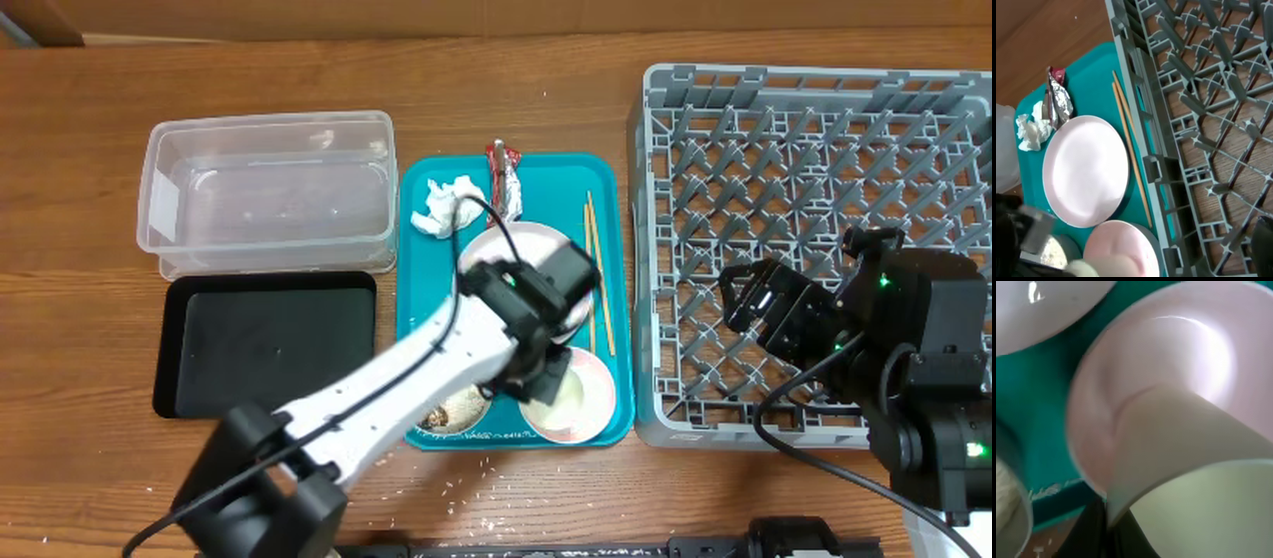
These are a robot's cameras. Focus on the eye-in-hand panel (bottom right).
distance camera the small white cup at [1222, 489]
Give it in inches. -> 4.8 in
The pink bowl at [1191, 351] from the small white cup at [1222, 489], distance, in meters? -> 0.072 m
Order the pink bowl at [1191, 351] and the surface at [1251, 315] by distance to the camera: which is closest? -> The surface at [1251, 315]
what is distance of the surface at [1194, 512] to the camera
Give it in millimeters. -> 123 mm
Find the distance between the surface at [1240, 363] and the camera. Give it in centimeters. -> 13.9 cm
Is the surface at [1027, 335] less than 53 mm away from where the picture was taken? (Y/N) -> N
